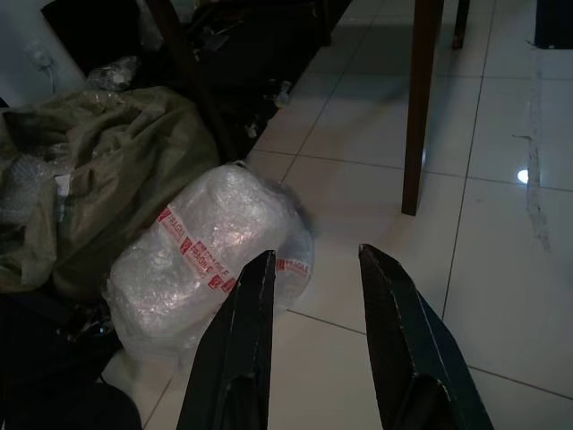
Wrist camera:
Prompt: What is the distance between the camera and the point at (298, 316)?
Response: Roughly 92.6 centimetres.

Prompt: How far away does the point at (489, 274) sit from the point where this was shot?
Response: The depth is 88.8 centimetres.

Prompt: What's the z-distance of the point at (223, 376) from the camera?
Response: It's roughly 6.7 centimetres from the lens.

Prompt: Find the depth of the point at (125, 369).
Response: About 93.7 centimetres.

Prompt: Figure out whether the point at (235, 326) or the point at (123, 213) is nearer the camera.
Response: That would be the point at (235, 326).

